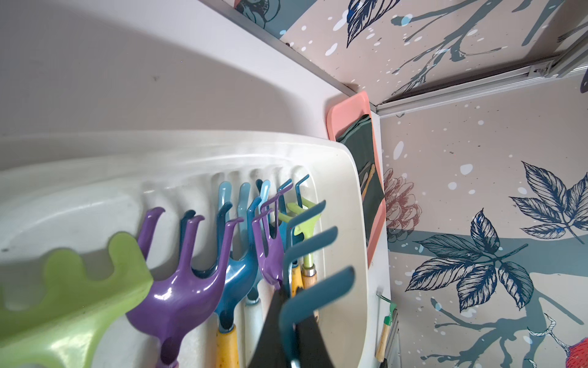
Next, the distance between the spot at <452, 94> and the spot at <449, 348>. In m, please. -> 0.809 m
Is the spot at <452, 94> nearer to the camera than the spot at <401, 177>, or the other way round? -> the spot at <452, 94>
What depth would a depth sensor at the camera report for the spot at <62, 73>? In m, please. -> 0.125 m
Measure the straight-line distance from the spot at <401, 177> to the spot at <62, 73>. In m, please. -> 0.850 m
How far is the spot at <476, 151> from me, looking through this camera? In m, please. -> 0.635 m
For this image, determine the depth of the spot at <126, 40>. In m, please. -> 0.151 m
